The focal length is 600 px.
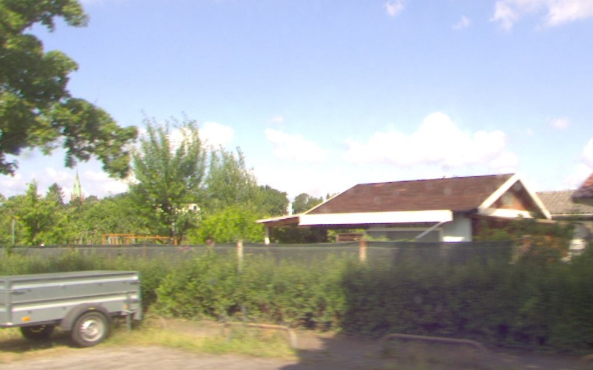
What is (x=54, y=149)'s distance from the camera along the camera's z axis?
10.2 meters

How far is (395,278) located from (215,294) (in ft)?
14.1

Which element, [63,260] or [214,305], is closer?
[214,305]

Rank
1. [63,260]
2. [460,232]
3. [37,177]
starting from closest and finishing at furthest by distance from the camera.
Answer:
[460,232], [63,260], [37,177]

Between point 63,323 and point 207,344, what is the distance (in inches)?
84.9

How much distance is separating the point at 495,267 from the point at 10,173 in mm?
8860

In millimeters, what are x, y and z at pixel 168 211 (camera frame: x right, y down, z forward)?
(-3977, 875, 20069)

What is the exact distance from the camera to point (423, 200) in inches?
515

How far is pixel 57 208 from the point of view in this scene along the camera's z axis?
32150mm

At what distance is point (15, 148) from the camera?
1143 centimetres

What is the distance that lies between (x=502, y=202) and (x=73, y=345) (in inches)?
348

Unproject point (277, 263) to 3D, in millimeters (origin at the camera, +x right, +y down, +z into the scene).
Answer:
(-360, 1558, 12465)

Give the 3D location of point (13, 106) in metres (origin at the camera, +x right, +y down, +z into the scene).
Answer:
(-3.98, -1.05, 9.55)

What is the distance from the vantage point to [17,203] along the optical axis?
30271mm

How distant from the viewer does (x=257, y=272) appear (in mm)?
11901

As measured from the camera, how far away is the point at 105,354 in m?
8.87

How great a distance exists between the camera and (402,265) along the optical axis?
385 inches

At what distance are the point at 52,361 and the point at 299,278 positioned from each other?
13.9 feet

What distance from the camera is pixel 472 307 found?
8.81 m

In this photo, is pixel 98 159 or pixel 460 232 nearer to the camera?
pixel 98 159

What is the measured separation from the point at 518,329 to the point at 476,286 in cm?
95

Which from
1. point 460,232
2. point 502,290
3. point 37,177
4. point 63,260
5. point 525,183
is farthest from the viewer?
point 37,177
